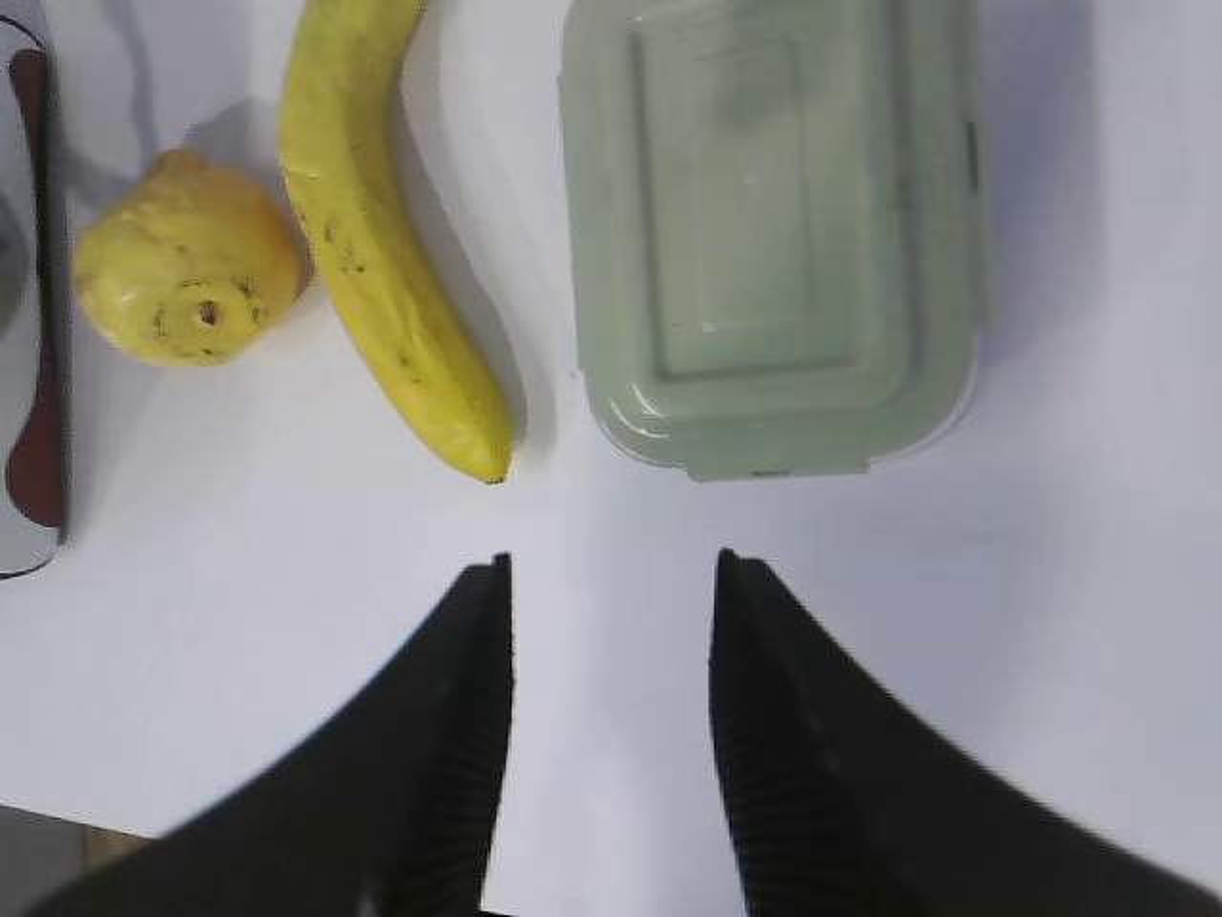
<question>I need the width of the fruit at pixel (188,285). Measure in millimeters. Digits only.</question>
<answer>74</answer>
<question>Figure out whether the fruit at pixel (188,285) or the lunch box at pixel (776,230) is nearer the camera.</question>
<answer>lunch box</answer>
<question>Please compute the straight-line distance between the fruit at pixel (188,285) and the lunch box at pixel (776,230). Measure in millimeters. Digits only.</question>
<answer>203</answer>
